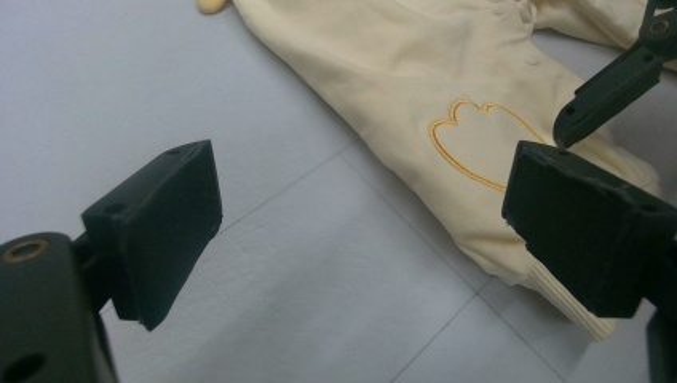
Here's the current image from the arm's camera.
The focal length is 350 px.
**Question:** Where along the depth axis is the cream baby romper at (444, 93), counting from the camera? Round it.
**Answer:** around 7 inches

